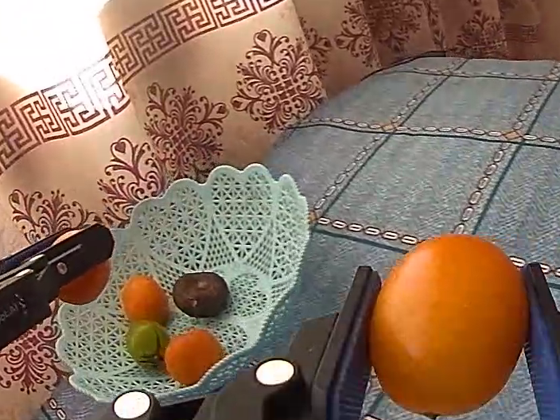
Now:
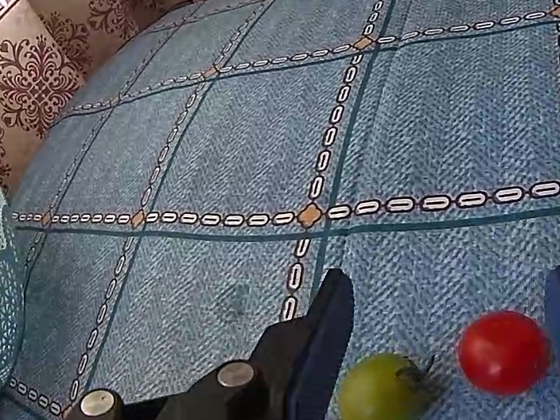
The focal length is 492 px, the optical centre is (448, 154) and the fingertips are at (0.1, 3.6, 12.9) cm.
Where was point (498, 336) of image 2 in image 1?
out of view
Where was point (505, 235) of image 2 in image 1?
out of view
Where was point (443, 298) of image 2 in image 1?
out of view
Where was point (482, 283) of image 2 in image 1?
out of view
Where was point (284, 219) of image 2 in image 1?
out of view
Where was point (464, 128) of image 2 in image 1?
out of view
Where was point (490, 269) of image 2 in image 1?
out of view
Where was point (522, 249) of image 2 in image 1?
out of view
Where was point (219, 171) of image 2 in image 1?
[545, 228]
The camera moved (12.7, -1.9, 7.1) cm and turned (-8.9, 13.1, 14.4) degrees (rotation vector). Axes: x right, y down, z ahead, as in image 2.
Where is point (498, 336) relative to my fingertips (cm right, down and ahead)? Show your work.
In image 1: out of view, so can't triangulate
Depth by eye ~ 14.7 cm
Right of the camera ~ 1.6 cm
Down from the camera ~ 5.7 cm
Offset = (right, down, depth) - fingertips = (1.6, 5.7, 14.7) - (0.1, 3.6, 12.9) = (1.5, 2.1, 1.8) cm
Between the fingers? no
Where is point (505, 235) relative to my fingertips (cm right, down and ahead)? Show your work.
In image 1: out of view, so can't triangulate
Depth by eye ~ 19.5 cm
Right of the camera = (x - centre x) * depth / focal length = (505 - 448) * 19.5 / 492 = 2.3 cm
Down from the camera = (y - centre y) * depth / focal length = (235 - 154) * 19.5 / 492 = 3.2 cm
Offset = (right, down, depth) - fingertips = (2.3, 3.2, 19.5) - (0.1, 3.6, 12.9) = (2.2, -0.4, 6.6) cm
Between the fingers? no
